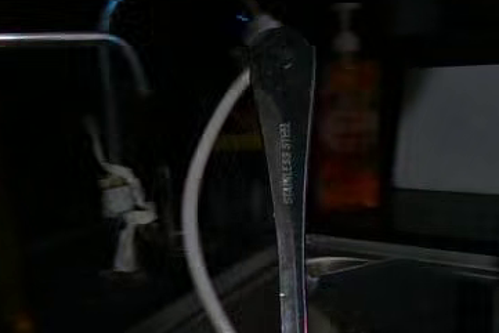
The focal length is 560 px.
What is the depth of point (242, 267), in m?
0.600
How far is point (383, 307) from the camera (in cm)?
64.2
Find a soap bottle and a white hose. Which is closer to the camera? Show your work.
Soap bottle: pixel (347, 158), depth: about 71.9 cm
White hose: pixel (196, 265), depth: about 38.5 cm
Depths: 38.5 < 71.9
Closer: white hose
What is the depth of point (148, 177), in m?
0.512
